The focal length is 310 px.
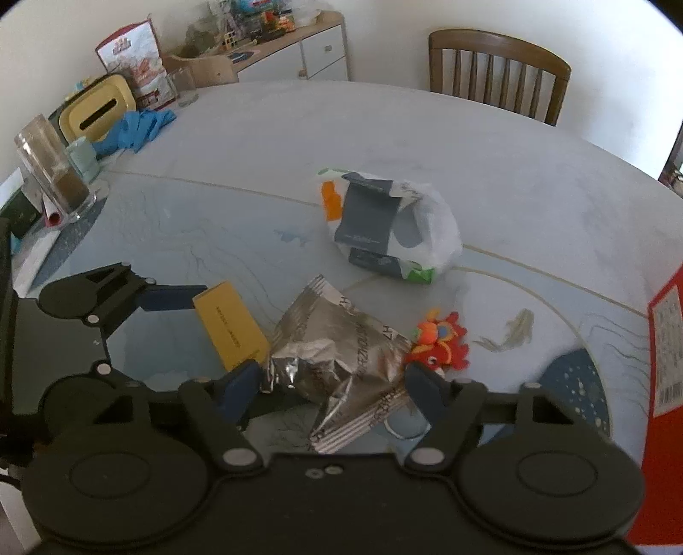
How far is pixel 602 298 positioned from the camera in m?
0.193

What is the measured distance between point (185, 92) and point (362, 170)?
0.486m

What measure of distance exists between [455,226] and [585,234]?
0.168 meters

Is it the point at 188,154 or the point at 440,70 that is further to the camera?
the point at 440,70

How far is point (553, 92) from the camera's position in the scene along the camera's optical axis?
2.106 feet

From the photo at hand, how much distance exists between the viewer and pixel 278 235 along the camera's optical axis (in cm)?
26.8

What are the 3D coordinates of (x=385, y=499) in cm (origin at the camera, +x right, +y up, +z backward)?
(0.9, -3.6, -4.6)

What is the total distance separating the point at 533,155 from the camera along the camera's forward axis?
0.298m

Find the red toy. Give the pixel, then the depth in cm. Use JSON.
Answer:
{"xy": [440, 342], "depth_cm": 18.1}

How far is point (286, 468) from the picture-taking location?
0.177 ft

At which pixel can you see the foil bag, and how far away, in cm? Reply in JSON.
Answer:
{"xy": [337, 354], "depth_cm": 15.5}

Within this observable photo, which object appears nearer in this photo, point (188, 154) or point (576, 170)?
point (576, 170)

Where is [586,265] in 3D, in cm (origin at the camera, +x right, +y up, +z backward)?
(21.9, 2.3, -21.2)

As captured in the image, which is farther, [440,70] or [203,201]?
[440,70]

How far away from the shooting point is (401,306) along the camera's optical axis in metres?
0.215

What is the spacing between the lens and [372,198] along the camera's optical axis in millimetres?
208

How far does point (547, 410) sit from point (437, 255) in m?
0.130

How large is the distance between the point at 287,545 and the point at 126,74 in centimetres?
79.8

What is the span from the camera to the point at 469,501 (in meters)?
0.042
